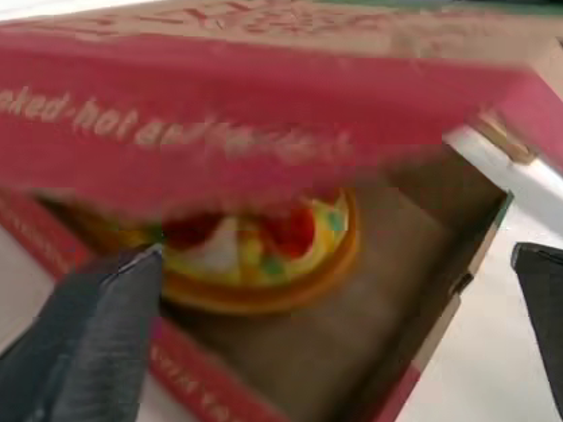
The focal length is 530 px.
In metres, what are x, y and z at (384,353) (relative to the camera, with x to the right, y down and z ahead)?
(0.049, 0.068, 0.251)

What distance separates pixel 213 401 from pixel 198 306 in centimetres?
4.8

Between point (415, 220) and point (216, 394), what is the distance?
19.2 centimetres

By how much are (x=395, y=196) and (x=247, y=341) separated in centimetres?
15.3

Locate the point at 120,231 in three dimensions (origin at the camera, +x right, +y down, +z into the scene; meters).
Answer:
(-0.066, 0.008, 0.221)

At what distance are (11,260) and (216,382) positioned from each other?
0.321 ft

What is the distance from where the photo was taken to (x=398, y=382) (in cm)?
18.1

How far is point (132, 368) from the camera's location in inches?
3.23

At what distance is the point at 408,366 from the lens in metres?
0.19

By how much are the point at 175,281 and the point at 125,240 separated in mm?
26

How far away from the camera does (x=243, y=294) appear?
0.23m

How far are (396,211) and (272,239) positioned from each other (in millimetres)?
116

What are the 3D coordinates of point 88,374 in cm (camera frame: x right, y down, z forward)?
(-2.4, 2.0, 6.6)

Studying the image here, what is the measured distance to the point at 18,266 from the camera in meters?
0.21

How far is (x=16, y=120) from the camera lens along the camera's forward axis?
0.15 meters

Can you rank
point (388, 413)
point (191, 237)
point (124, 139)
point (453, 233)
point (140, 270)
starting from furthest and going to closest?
point (453, 233) > point (191, 237) > point (388, 413) > point (124, 139) > point (140, 270)

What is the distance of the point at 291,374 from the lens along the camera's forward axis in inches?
8.87

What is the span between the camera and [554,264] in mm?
86

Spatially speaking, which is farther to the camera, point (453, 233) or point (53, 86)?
point (453, 233)

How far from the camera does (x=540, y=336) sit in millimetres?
91

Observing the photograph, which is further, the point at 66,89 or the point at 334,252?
the point at 334,252

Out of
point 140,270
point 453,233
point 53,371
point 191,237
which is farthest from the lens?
point 453,233
